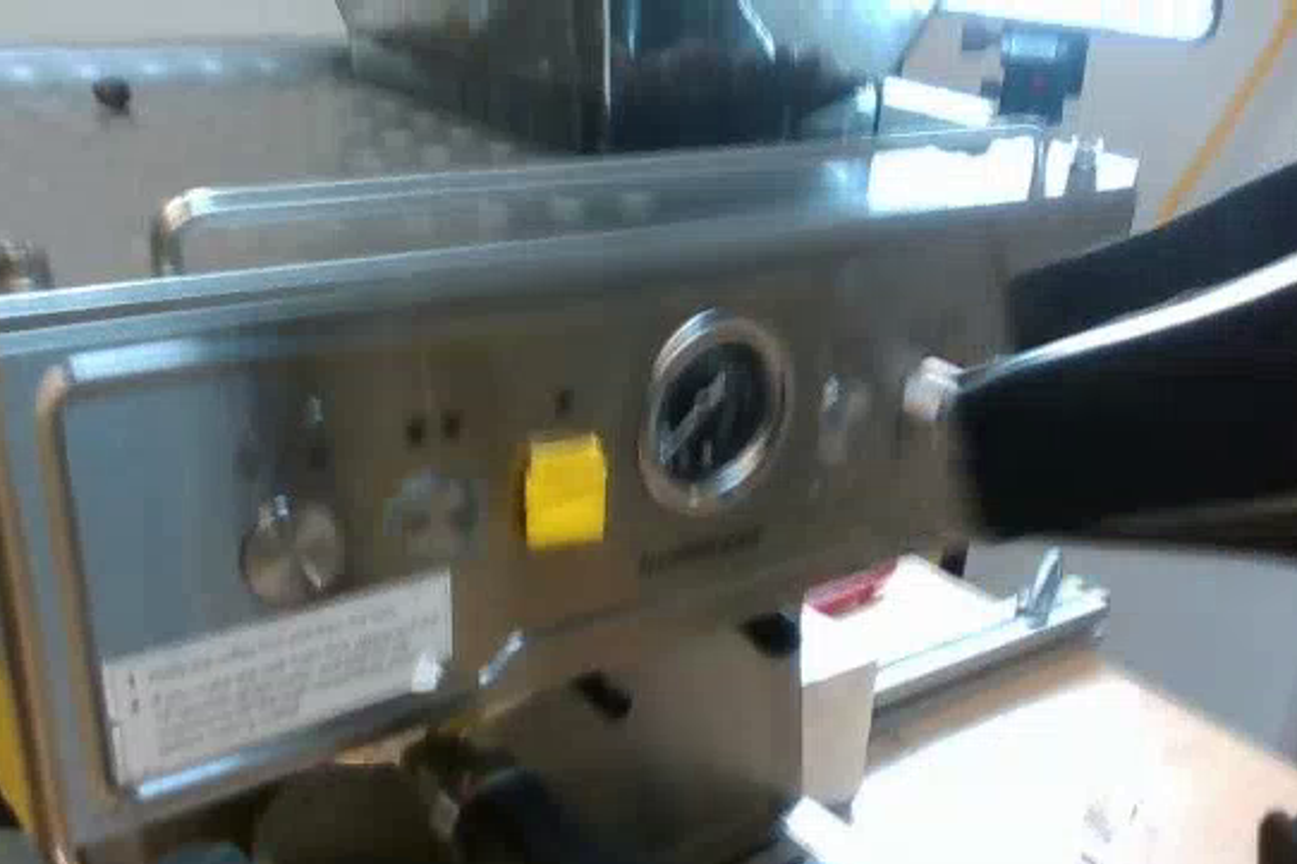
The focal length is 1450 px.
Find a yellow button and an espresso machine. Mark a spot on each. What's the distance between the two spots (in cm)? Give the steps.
Yellow button: at (563, 489), depth ~ 30.2 cm
Espresso machine: at (431, 408), depth ~ 27.7 cm
Difference across the image ~ 2.6 cm
Depth difference = 30.2 - 27.7 = 2.5 cm
Total distance = sqrt(difference across the image**2 + depth difference**2) = sqrt(2.6**2 + 2.5**2) = 3.6 cm
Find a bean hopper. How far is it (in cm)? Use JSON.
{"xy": [623, 61], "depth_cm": 35.9}
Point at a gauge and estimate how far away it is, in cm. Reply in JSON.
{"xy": [714, 412], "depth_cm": 32.9}
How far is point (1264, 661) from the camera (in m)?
1.540
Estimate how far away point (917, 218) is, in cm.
35.0
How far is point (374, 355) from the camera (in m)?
0.264
